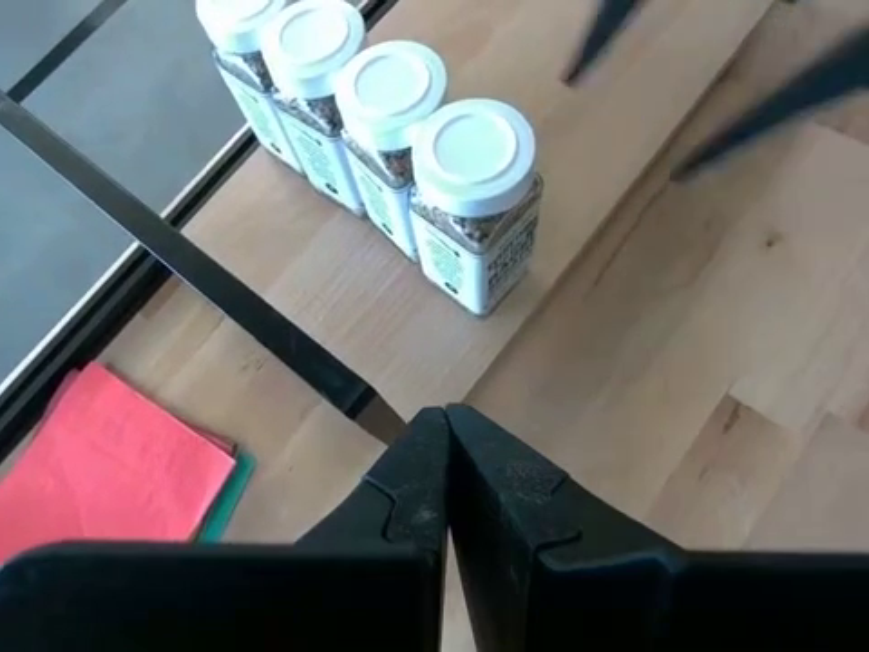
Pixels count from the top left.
Do you know how wide the white-lidded spice jar at pixel (478, 187) is? Reply in plain English. Looks like 2.0 inches.
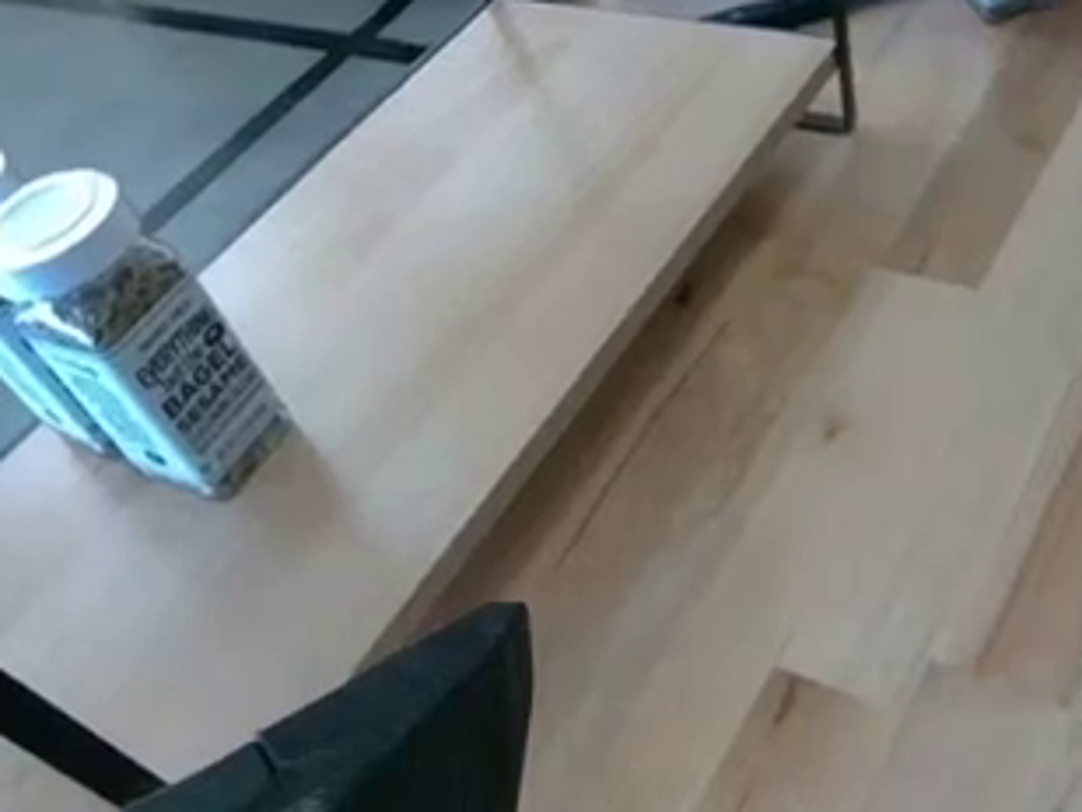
Do you know how wide the white-lidded jar at pixel (120, 323) is? Reply in plain English. Looks like 2.1 inches.
